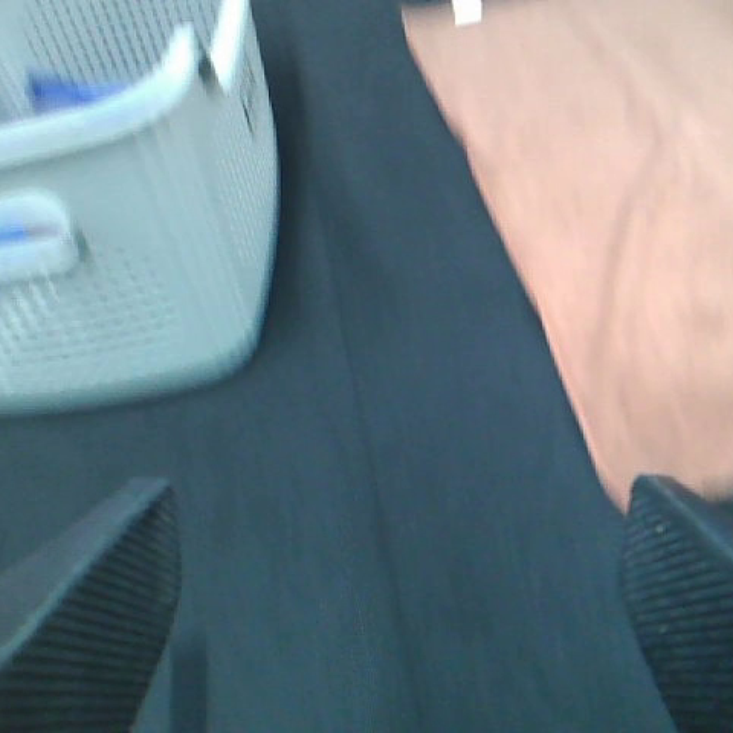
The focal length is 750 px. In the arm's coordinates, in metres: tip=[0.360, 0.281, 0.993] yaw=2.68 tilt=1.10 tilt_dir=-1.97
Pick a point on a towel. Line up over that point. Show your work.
Towel: at (677, 246)
Spot straight below the gripper: below the picture
Offset right in the picture ≈ 0.168 m
Offset up in the picture ≈ 0.329 m
Picture right, in the arm's axes = (cos(yaw), sin(yaw)) = (cos(2.68), sin(2.68)) = (-0.895, 0.445)
Picture up, in the arm's axes = (-sin(yaw), cos(yaw)) = (-0.445, -0.895)
Move = offset right × picture right + offset up × picture up = 0.168 × (-0.895, 0.445) + 0.329 × (-0.445, -0.895) = (-0.297, -0.220) m
Goal = tip + move = (0.360, 0.281) + (-0.297, -0.220) = (0.063, 0.061) m
Length of the move = √((-0.297)² + (-0.220)²) = 0.370 m
Lined up to begin with (within 0.02 m)? 0.370 ≥ 0.02, so no
